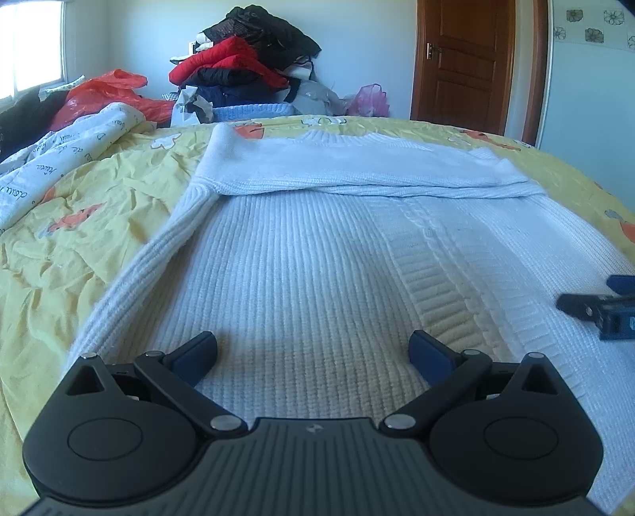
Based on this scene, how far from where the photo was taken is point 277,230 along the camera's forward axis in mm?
225

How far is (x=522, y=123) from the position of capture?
70.04 inches

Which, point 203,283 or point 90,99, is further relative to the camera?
point 90,99

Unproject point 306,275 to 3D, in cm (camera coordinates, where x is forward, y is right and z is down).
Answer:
(18.3, -0.4, 0.6)

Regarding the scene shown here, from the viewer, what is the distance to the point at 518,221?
25.4cm

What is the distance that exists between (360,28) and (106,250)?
234.8cm

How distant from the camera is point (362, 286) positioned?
0.176 metres

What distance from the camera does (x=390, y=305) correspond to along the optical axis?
0.533 ft

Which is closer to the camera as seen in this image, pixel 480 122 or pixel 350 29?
pixel 350 29

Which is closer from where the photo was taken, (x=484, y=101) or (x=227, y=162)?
(x=227, y=162)

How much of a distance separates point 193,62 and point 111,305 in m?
1.813

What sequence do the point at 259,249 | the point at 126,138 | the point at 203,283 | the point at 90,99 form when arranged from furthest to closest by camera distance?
the point at 90,99
the point at 126,138
the point at 259,249
the point at 203,283

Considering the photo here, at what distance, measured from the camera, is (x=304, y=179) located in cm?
27.1

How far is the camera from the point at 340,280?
0.179 metres

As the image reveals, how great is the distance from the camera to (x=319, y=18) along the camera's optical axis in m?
1.642

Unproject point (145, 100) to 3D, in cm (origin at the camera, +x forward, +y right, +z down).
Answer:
(71.9, -52.4, -51.4)

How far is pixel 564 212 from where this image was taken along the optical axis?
251 millimetres

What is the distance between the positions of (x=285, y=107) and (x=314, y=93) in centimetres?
104.3

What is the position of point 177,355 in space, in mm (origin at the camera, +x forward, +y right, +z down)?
(101, -51, 34)

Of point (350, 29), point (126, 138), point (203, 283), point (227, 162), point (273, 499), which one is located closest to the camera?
point (273, 499)

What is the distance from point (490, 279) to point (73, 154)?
0.585 m

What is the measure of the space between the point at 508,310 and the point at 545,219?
20.5cm

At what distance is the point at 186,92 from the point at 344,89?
167.6 cm
